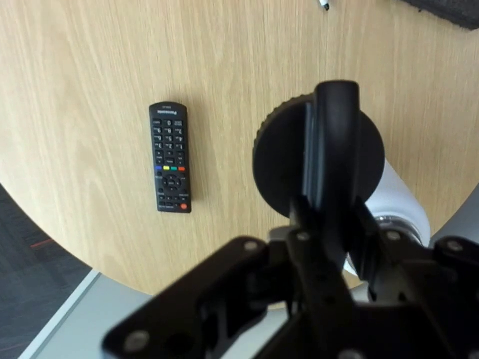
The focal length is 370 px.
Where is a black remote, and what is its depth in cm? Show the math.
Location: (168, 112)
Opposite edges: (167, 102), (173, 212)
Size in pixels = sqrt((173 - 167)^2 + (212 - 102)^2) = 110 px
Actual size: about 15.8 cm
Distance from the camera = focal length * actual size / size in pixels = 370 * 15.8 / 110 = 53.1 cm
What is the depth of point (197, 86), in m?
0.494
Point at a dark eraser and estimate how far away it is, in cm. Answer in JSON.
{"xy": [467, 18], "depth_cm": 41.5}
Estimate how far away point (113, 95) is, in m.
0.509
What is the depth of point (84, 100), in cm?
51.6
